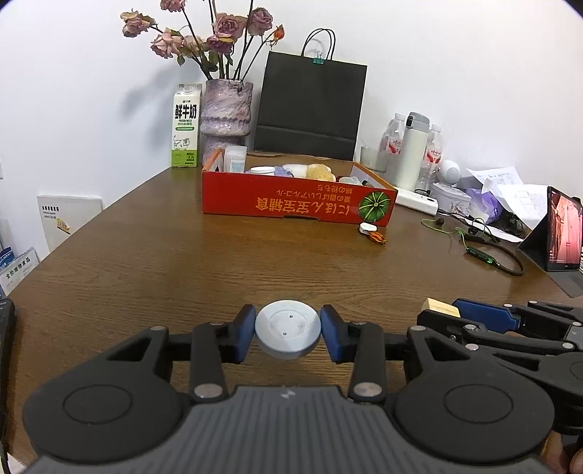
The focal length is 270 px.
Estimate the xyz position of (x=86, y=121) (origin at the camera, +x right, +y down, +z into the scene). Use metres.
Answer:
(-0.732, -0.441, 0.703)

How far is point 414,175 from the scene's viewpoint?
2.151ft

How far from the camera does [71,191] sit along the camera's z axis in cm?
82.2

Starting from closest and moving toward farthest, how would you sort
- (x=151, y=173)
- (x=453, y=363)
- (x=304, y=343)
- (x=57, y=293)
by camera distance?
(x=453, y=363) < (x=304, y=343) < (x=57, y=293) < (x=151, y=173)

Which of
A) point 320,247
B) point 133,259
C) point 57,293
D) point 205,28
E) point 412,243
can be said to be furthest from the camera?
point 205,28

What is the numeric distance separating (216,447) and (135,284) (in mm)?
263

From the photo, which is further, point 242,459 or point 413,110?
point 413,110

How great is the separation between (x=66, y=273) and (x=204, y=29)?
2.460 feet

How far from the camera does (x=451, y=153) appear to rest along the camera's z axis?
0.758 meters

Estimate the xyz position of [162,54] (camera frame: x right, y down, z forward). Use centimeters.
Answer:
(-28.6, -42.7, 45.2)

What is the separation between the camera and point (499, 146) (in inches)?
28.57

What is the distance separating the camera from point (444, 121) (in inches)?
27.98

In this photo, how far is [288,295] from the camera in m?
0.278

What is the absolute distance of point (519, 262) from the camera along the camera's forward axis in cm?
43.1

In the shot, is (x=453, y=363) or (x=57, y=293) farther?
(x=57, y=293)

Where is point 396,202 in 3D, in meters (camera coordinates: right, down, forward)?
(0.262, -0.102, 0.624)

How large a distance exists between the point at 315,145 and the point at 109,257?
21.48 inches

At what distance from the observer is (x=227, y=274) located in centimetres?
29.9

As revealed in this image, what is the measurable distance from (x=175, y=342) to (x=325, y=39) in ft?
2.705

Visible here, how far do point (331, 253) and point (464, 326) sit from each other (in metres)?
0.242

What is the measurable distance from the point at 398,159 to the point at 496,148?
18.76 inches

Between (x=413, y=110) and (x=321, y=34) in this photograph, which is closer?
(x=321, y=34)

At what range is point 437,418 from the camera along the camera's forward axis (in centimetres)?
4.5
